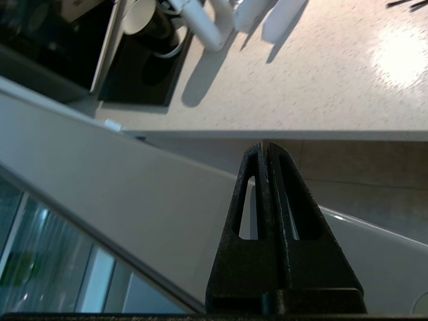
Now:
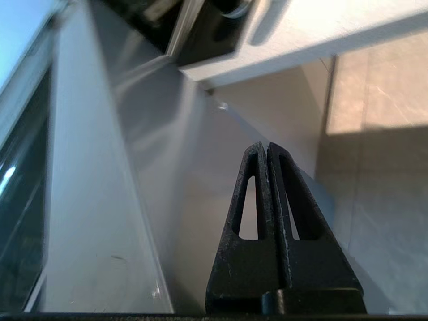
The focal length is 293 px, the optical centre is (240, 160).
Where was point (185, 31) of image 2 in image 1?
[111, 56]
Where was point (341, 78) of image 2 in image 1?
hidden
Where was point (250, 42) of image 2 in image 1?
[181, 99]
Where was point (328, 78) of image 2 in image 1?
hidden
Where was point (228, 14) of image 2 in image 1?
[159, 53]
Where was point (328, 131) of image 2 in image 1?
hidden
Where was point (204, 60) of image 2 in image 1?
[133, 105]
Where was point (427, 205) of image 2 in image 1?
[355, 217]
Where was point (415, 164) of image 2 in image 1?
[348, 177]
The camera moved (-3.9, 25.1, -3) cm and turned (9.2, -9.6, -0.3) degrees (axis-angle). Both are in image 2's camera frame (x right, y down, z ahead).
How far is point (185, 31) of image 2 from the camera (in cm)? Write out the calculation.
In image 1: (111, 56)
Lens distortion: small
Corrected for the turn = (111, 56) rotated by (-9.2, 9.6, 0.3) degrees = (170, 110)
Shift in y = 110 - 31 = 79 px
Pixels from centre = 110 - 160 = -50 px
Depth = (focal length * move down - pixels from centre * move ahead) / shift = (293 * 25.1 - (-50) * (-3)) / 79 = (7354.3 - 150) / 79 = 7204.3 / 79 = 91.2 cm
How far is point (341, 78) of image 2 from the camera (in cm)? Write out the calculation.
In image 1: hidden, so can't triangulate
Depth by eye: about 154.8 cm
